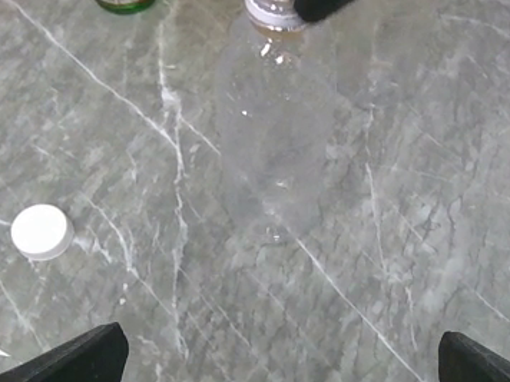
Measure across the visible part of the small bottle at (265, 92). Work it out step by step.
Physical size ~ 5.9 cm
Opposite edges: (217, 92), (334, 92)
Size in the image = 334 - 217 = 117 px
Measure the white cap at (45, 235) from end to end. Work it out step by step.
Physical size ~ 4.2 cm
Opposite edges: (21, 211), (63, 253)
Size in the image = sqrt((63 - 21)**2 + (253 - 211)**2) = 59 px
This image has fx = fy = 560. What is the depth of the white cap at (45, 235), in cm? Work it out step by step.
Distance = focal length * physical size / size in the image = 560 * 4.2 / 59 = 39.9 cm
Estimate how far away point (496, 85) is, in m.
0.473
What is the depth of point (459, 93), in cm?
46.7
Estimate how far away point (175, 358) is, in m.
0.373
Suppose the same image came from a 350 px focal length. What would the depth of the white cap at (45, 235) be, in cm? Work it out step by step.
Distance = focal length * physical size / size in the image = 350 * 4.2 / 59 = 24.9 cm
